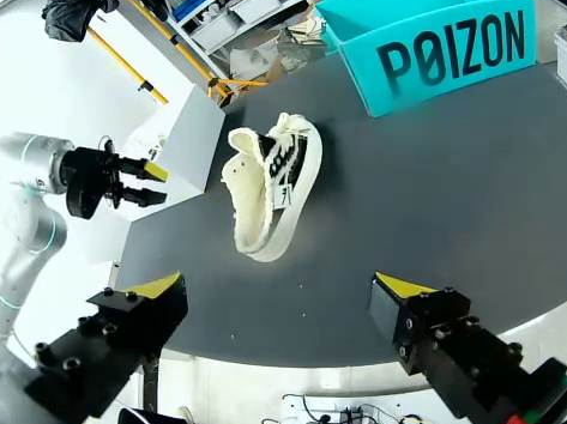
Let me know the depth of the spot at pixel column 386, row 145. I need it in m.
Estimated at 0.363 metres.
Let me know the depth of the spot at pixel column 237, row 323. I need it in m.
Estimated at 0.359 metres.
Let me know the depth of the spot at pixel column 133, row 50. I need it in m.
Estimated at 1.552 metres.
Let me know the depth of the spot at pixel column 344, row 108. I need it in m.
Estimated at 0.449 metres.
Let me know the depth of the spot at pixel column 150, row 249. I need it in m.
Estimated at 0.586 metres.
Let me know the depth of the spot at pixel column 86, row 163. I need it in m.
Estimated at 0.293 metres.
